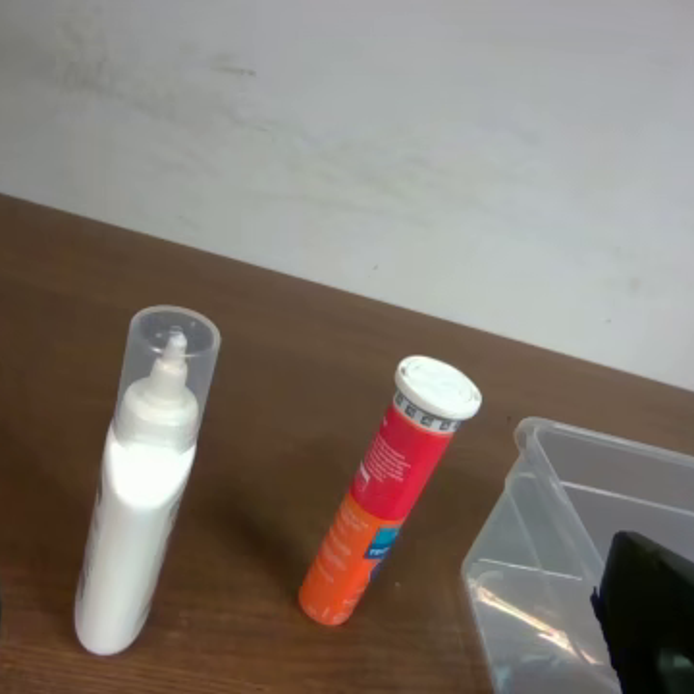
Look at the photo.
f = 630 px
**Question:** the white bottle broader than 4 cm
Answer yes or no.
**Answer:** No

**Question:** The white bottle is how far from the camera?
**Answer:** That's 20.1 cm.

